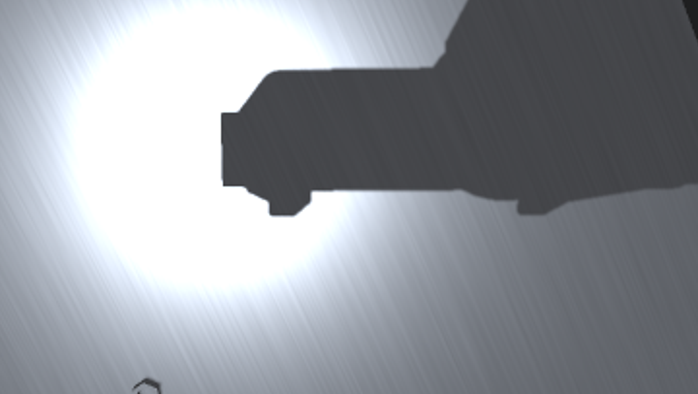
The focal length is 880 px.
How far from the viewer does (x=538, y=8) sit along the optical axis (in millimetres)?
310

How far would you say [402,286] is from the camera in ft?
1.069

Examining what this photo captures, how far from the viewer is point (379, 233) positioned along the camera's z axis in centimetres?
32.2

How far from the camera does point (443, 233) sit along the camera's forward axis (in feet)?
1.060

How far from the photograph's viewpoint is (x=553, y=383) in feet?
1.102

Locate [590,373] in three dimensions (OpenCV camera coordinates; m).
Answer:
(0.090, 0.066, 0.336)

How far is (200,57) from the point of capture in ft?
1.006

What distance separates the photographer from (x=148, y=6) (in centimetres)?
30.2

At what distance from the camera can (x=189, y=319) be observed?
0.324 meters

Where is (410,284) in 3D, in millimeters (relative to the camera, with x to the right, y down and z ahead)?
(22, 32, 326)

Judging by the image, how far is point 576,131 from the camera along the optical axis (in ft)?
1.045

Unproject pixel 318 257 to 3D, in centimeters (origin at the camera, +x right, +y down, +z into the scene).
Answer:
(-1.1, 2.2, 32.2)
